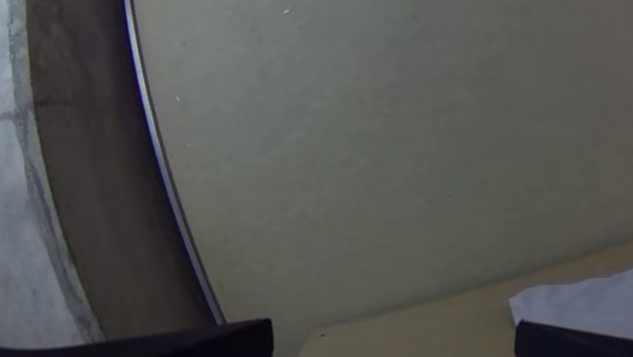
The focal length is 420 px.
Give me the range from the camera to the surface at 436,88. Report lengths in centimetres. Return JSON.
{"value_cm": 53.7}
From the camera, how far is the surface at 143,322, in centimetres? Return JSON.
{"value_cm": 56.4}
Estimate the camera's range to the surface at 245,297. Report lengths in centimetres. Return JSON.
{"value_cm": 66.2}
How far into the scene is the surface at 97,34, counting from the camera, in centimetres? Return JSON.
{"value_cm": 61.9}
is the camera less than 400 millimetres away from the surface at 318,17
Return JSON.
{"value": false}
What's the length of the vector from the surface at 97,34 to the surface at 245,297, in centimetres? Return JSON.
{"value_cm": 52.2}
